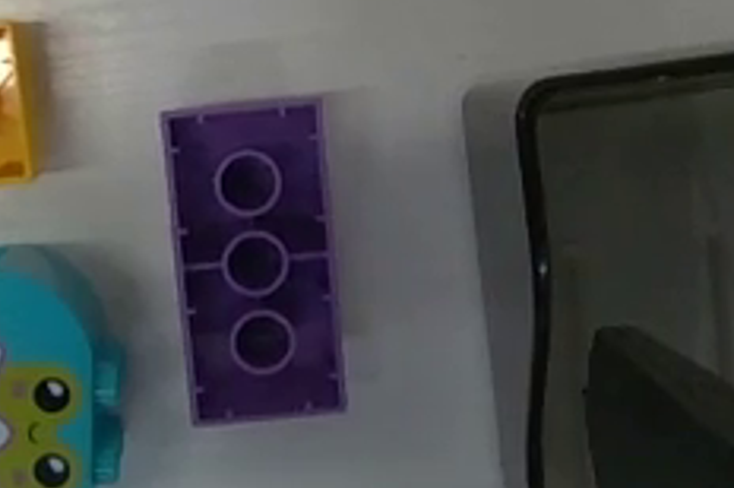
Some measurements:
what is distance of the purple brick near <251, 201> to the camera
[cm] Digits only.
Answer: 24.7
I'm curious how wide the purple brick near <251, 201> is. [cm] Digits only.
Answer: 3.1
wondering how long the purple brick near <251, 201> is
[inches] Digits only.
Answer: 2.5
